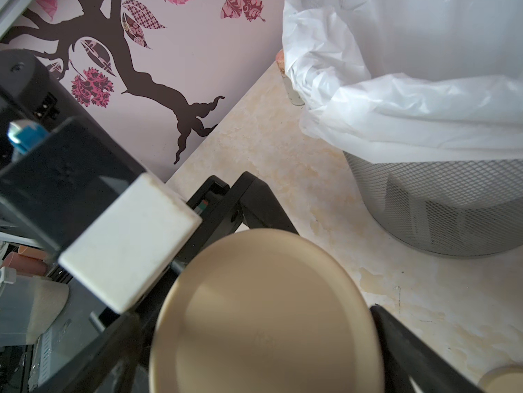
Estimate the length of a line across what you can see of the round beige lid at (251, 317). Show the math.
Real size ≈ 7.9 cm
Endpoints: (159, 317), (371, 317)
Apparent size = 371 - 159 = 212 px
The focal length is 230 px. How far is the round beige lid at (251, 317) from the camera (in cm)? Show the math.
Distance from the camera = focal length · real size / apparent size = 230 · 7.9 / 212 = 8.6 cm
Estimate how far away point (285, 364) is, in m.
0.078
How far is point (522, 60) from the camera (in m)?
0.219
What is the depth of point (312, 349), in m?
0.079
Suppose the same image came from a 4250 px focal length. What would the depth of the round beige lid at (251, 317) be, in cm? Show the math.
Distance from the camera = focal length · real size / apparent size = 4250 · 7.9 / 212 = 158.4 cm
